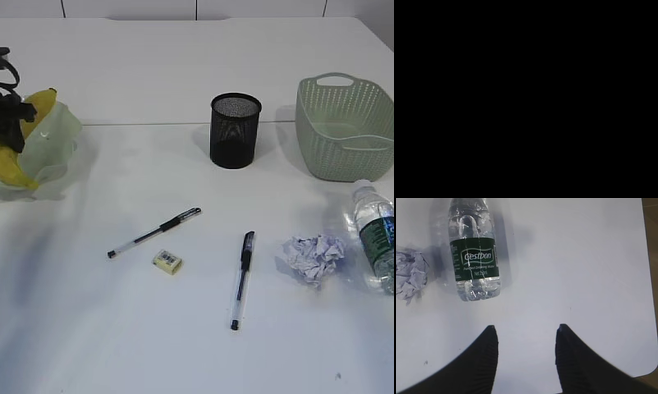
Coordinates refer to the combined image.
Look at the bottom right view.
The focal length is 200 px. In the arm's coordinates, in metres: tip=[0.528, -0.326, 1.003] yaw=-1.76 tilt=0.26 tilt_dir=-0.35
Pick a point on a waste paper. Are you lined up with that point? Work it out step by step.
Waste paper: pixel (410, 275)
Going straight down, the gripper lands at: (517, 281)
Error right in the image ≈ -0.141 m
Error up in the image ≈ 0.017 m
Image right, in the arm's axes = (cos(yaw), sin(yaw)) = (cos(-1.76), sin(-1.76)) = (-0.188, -0.982)
Image up, in the arm's axes = (-sin(yaw), cos(yaw)) = (0.982, -0.188)
Move = error right × image right + error up × image up = -0.141 × (-0.188, -0.982) + 0.017 × (0.982, -0.188) = (0.043, 0.135) m
Target = tip + move = (0.528, -0.326) + (0.043, 0.135) = (0.571, -0.191) m
Distance to move = √(0.043² + 0.135²) = 0.142 m
Lined up (within 0.02 m)? 0.142 ≥ 0.02, so no
